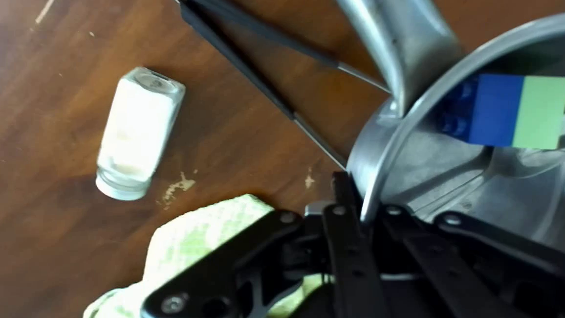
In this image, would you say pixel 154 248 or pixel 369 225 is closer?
pixel 369 225

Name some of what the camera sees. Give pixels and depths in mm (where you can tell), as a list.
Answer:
- crumpled yellow-green cloth [193, 245]: 356 mm
- glass jar [138, 130]

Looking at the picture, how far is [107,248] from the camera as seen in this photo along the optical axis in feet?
1.265

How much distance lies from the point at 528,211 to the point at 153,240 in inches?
12.21

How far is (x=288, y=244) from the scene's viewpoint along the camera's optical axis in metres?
0.113

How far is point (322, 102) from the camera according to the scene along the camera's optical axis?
309 mm

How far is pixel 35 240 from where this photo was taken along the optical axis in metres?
0.379

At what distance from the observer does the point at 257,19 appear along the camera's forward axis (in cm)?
27.5

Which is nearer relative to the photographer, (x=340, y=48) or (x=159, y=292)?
(x=159, y=292)

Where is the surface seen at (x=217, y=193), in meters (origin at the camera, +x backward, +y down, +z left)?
(-0.354, 0.034, 0.064)

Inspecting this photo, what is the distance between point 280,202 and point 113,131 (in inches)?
6.54

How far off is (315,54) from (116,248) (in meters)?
0.289

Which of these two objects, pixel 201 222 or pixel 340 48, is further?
pixel 201 222

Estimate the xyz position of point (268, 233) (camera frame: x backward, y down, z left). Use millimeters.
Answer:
(-113, 23, 4)

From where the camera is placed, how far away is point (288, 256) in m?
0.119

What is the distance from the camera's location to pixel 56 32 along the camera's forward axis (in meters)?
0.279

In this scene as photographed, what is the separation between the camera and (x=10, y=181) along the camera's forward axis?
34.4 cm

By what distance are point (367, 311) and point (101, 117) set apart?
305 mm
